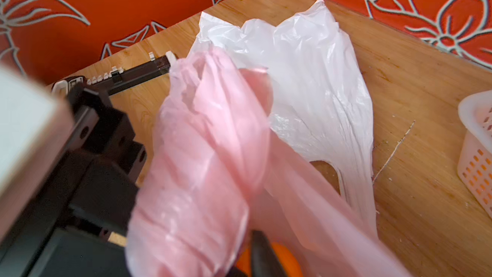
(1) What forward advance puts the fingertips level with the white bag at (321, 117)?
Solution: 283 millimeters
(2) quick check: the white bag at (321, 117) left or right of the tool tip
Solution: Right
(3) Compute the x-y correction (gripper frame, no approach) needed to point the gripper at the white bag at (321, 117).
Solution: Right by 160 millimeters, then down by 110 millimeters
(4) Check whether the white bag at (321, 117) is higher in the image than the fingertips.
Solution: Yes
